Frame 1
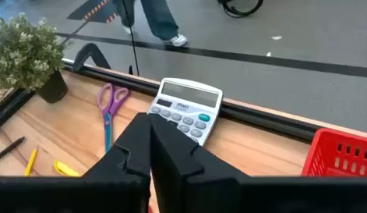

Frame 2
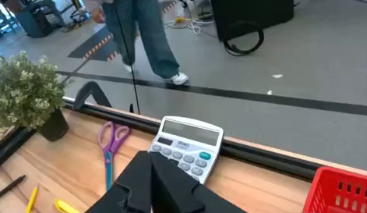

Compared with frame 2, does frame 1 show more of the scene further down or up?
down
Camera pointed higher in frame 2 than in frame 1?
yes
